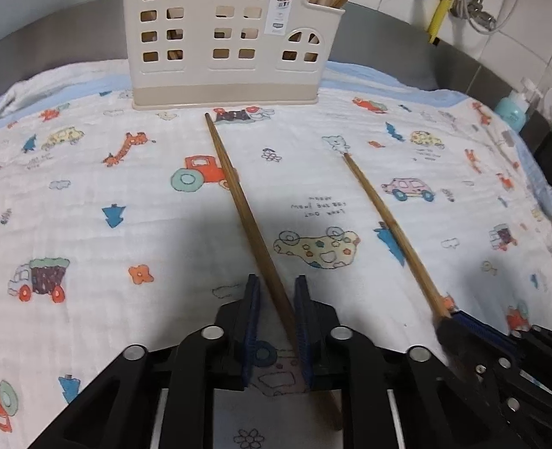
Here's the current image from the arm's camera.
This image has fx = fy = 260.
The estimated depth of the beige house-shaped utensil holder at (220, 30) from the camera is 16 cm.
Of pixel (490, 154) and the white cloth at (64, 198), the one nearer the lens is the white cloth at (64, 198).
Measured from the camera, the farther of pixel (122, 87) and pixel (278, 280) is pixel (122, 87).
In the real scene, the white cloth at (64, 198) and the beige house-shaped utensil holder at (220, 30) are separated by 17 cm, point to point.
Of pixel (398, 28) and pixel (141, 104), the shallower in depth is pixel (141, 104).
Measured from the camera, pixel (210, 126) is 19 cm away.
